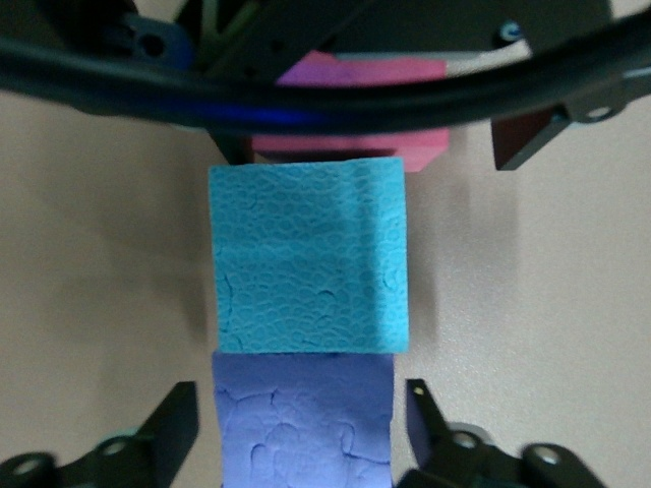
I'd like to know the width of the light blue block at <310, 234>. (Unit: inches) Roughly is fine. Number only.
2
